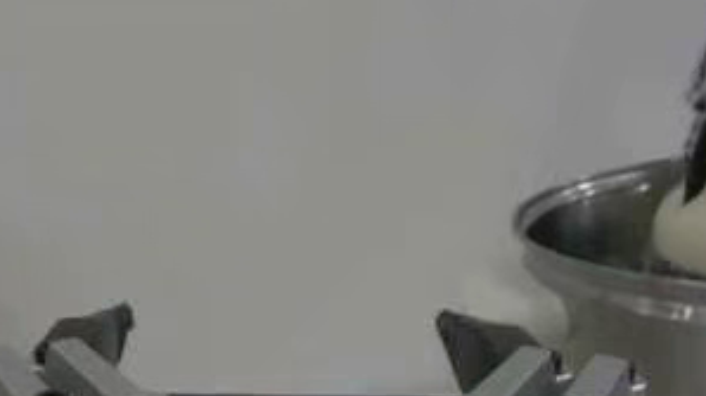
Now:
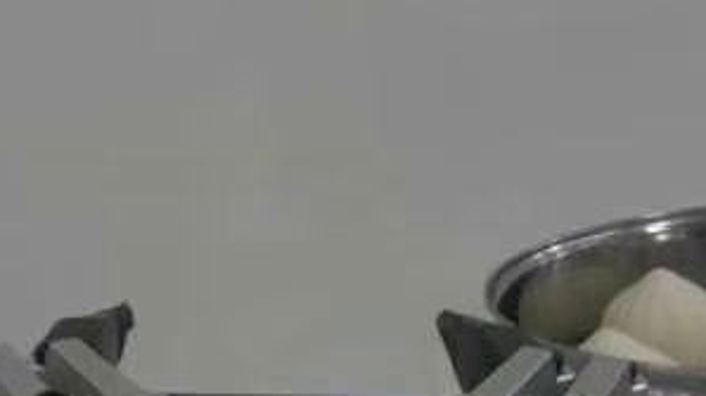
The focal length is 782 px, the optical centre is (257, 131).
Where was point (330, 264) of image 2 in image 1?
[352, 203]
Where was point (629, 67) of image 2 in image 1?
[659, 13]
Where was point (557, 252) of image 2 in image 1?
[587, 190]
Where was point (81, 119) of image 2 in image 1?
[108, 54]
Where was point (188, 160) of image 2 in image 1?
[213, 96]
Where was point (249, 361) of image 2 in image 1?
[269, 297]
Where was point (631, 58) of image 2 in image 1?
[661, 3]
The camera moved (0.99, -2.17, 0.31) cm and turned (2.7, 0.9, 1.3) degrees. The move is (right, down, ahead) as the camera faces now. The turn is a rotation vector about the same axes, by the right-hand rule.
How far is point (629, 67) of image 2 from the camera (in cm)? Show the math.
Match in image 1: (659, 13)
Lens distortion: small
Without the rotation = (659, 13) rotated by (-2.7, -0.9, -1.3) degrees = (639, 42)
Disparity in y = 42 - 67 = -25 px
Pixels from centre = 42 - 131 = -89 px
Depth = (focal length * move down - pixels from centre * move ahead) / disparity = (782 * (-2.17) - (-89) * 0.31) / (-25) = (-1696.94 - (-27.59)) / (-25) = -1669.35 / (-25) = 66.8 cm
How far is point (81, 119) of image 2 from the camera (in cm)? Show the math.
Match in image 1: (108, 54)
Lens distortion: small
Without the rotation = (108, 54) rotated by (-2.7, -0.9, -1.3) degrees = (94, 94)
Disparity in y = 94 - 119 = -25 px
Pixels from centre = 94 - 131 = -37 px
Depth = (focal length * move down - pixels from centre * move ahead) / disparity = (782 * (-2.17) - (-37) * 0.31) / (-25) = (-1696.94 - (-11.47)) / (-25) = -1685.47 / (-25) = 67.4 cm
